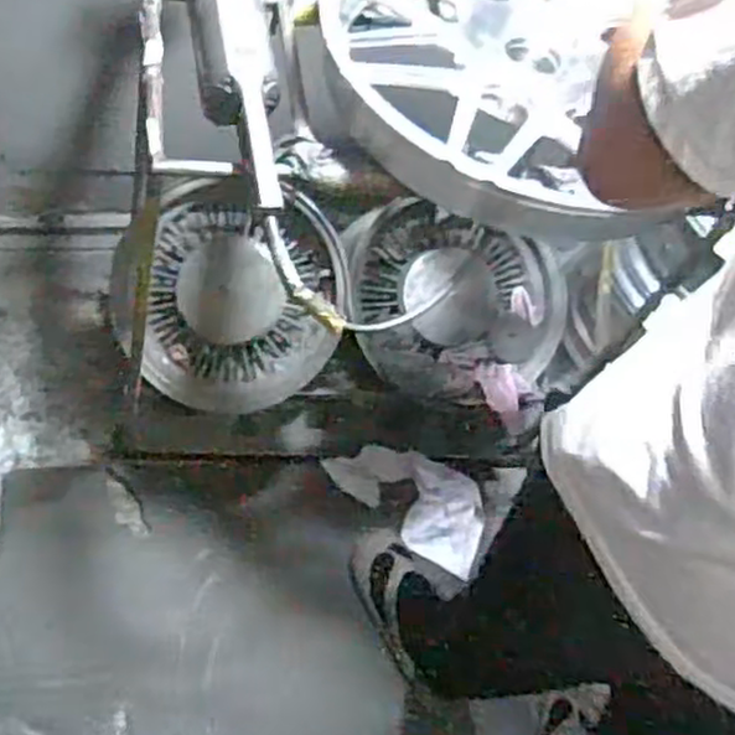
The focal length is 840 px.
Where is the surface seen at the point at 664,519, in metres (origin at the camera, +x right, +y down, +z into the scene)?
(0.190, 0.098, 0.641)

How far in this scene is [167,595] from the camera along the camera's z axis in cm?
126.0

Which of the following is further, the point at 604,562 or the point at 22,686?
the point at 22,686

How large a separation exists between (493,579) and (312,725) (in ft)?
1.118

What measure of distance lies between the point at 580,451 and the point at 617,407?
4.5cm

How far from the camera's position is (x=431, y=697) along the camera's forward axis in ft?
4.360

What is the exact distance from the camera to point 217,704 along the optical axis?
3.916ft

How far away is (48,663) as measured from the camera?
46.71 inches

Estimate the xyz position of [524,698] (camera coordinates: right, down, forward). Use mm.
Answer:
(198, 455, 1309)

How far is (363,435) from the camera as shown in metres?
1.430

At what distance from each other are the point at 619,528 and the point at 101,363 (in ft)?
3.189

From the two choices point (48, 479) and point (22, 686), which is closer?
point (22, 686)

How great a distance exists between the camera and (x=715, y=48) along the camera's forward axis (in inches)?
18.40

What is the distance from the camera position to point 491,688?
4.341 ft

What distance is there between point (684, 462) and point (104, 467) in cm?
95.2

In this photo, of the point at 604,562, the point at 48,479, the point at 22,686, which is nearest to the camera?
the point at 604,562

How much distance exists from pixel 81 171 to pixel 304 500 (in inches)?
27.00

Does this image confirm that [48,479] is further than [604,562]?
Yes

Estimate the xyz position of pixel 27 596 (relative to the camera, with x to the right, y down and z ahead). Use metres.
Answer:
(-0.518, 0.344, 1.229)

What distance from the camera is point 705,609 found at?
0.645 metres

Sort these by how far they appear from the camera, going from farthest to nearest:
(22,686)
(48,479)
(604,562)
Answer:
1. (48,479)
2. (22,686)
3. (604,562)

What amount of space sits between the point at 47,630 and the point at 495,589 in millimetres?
663

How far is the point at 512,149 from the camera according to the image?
0.873 metres
